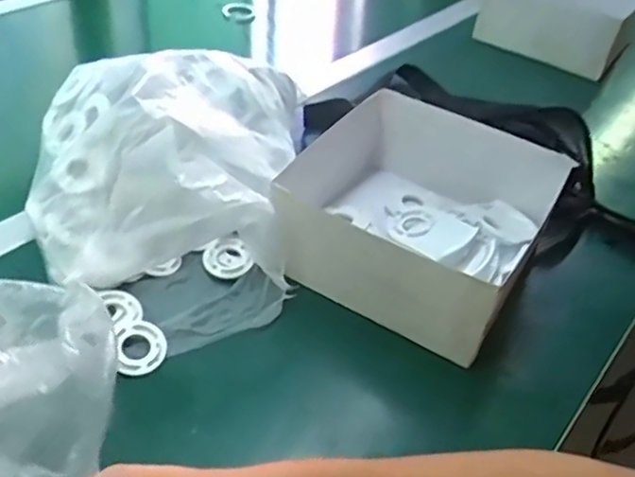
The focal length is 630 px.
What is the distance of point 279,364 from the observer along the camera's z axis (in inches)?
22.48

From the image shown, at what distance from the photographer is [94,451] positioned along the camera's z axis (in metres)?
0.330

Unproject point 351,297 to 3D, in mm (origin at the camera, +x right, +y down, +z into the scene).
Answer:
(28, 50, 534)

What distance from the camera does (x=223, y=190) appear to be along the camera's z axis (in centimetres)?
49.0

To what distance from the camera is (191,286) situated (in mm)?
542

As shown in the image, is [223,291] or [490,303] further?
[223,291]

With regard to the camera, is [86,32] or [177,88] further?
[86,32]

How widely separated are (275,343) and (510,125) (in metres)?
0.401

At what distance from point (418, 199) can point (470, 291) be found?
20.7 cm

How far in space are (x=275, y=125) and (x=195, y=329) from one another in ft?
0.734

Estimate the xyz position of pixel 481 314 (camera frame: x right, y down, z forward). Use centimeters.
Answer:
(12.2, 5.6, 47.0)

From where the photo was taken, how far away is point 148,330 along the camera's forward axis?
49.3 centimetres

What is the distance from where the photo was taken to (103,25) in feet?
7.577

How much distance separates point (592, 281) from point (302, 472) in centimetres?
37.0

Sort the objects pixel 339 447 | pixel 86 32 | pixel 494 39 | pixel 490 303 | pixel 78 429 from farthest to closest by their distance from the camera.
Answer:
pixel 86 32, pixel 494 39, pixel 339 447, pixel 490 303, pixel 78 429

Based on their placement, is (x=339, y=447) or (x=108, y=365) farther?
(x=339, y=447)

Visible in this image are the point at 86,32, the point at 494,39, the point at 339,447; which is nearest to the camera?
the point at 339,447

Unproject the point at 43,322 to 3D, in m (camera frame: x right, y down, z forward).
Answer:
(-0.179, 0.055, 0.415)

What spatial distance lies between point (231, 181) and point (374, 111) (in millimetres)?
228

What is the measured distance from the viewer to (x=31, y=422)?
31.3 cm

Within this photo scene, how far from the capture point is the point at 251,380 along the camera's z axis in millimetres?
580

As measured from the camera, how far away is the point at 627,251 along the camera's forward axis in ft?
2.053

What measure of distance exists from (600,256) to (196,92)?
1.380 ft
